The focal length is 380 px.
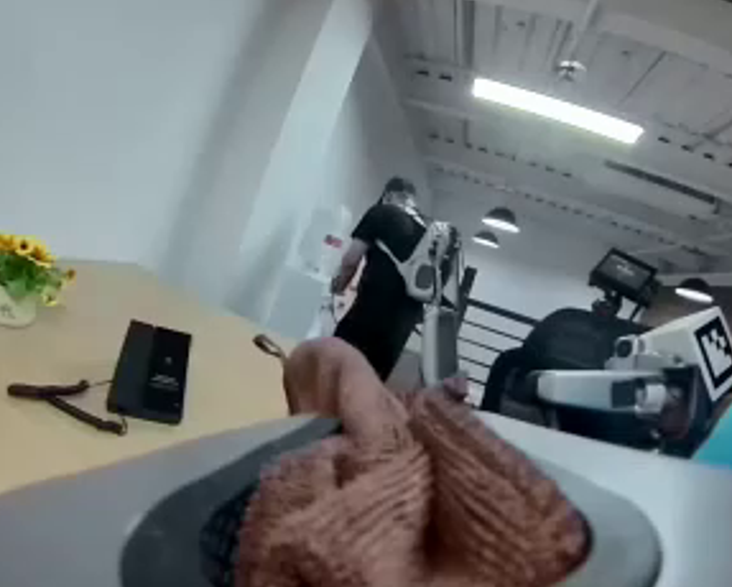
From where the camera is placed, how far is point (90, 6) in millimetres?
742

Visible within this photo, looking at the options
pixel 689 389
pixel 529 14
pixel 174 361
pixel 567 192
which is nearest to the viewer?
pixel 689 389

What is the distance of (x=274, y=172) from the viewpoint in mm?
1625

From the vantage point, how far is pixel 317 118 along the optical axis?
1770mm

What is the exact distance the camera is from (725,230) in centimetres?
349.2

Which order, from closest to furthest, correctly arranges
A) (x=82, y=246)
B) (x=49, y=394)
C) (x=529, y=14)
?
(x=49, y=394) < (x=82, y=246) < (x=529, y=14)

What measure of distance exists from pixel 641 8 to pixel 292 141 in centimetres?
182.3

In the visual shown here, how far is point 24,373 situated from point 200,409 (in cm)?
29.2

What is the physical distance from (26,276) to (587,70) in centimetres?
327.2

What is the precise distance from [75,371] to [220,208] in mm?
1162

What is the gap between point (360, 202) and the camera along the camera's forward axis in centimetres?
355.1

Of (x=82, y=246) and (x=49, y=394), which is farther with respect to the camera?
(x=82, y=246)

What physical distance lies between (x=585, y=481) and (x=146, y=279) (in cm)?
138.5

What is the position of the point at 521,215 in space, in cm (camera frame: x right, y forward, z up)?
(174.7, 406.9, 84.1)

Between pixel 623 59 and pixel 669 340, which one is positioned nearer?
pixel 669 340

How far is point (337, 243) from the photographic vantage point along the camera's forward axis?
2315 millimetres

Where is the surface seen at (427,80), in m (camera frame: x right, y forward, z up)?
(0.595, 3.301, 2.029)

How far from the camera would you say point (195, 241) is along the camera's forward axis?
5.338 ft

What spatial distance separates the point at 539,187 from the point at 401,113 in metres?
1.754

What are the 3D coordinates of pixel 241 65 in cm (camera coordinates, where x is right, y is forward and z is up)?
(-54.3, 142.1, 96.4)

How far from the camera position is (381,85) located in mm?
2951

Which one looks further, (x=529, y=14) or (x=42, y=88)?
(x=529, y=14)

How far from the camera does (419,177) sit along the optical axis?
430.8cm
